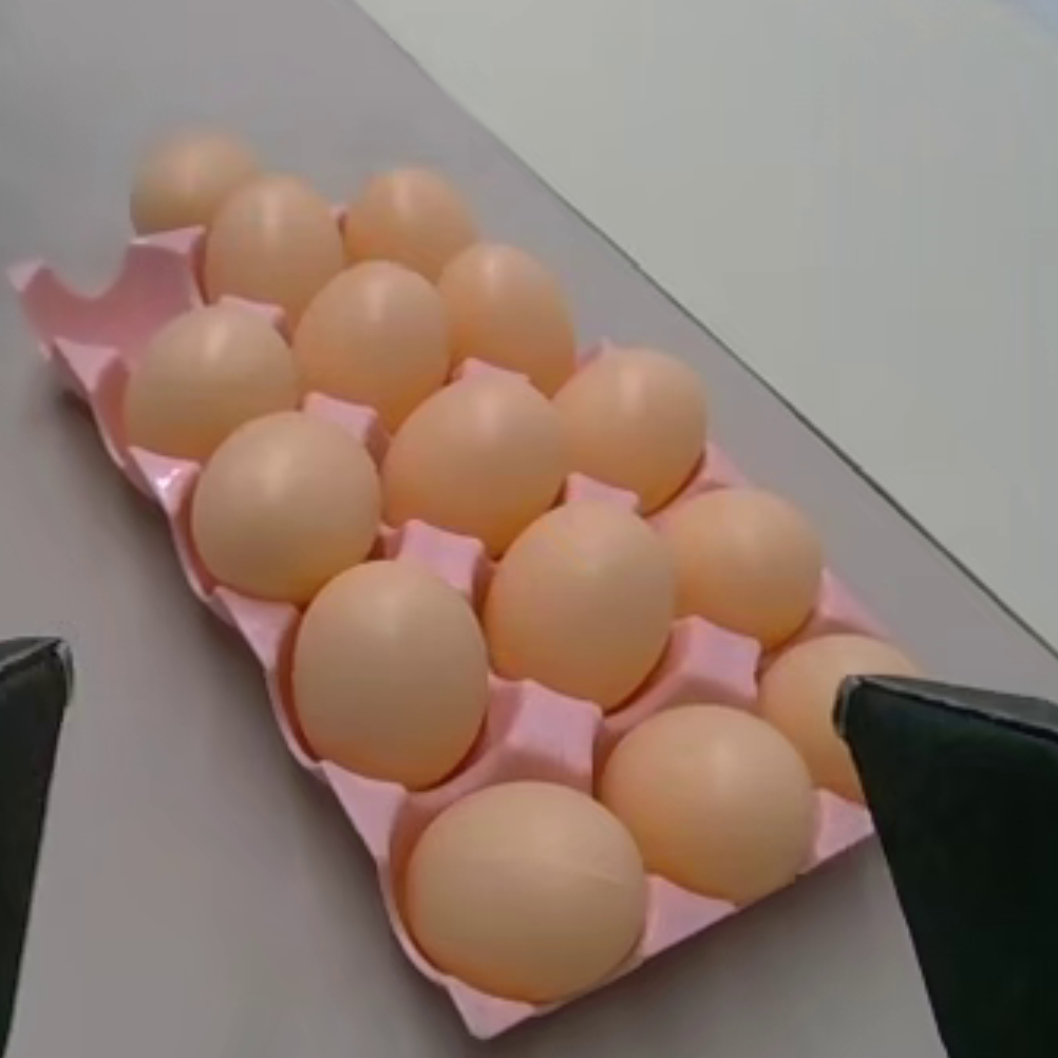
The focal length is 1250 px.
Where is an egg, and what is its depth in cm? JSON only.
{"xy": [527, 891], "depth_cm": 21.5}
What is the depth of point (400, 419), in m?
0.31
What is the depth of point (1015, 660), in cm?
33.5
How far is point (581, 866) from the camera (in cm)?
21.8
